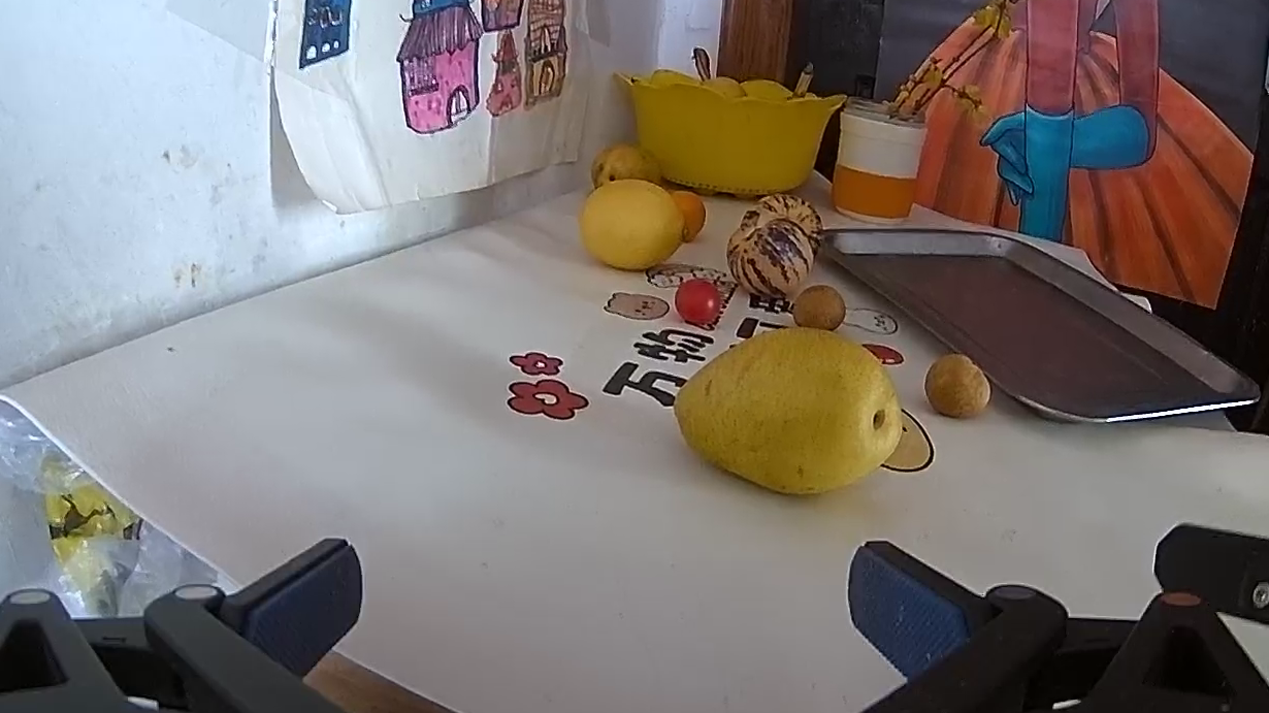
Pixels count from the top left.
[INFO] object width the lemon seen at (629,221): 6.0 cm
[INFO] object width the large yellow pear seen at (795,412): 6.6 cm
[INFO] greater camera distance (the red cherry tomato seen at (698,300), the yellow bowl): the yellow bowl
